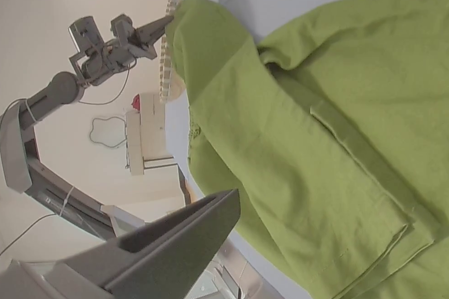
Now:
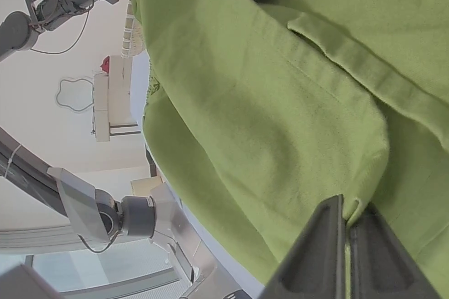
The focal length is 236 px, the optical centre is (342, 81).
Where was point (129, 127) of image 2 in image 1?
[162, 160]
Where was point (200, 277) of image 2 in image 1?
[247, 295]
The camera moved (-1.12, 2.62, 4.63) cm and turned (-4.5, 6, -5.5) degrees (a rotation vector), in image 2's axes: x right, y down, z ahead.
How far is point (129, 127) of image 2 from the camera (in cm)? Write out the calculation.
Same point in image 1: (162, 160)
Lens distortion: too large to triangulate
Depth by eye ≈ 236.7 cm
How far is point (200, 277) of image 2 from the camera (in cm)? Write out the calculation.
Same point in image 1: (247, 295)
Lens distortion: too large to triangulate
Depth by eye ≈ 25.7 cm
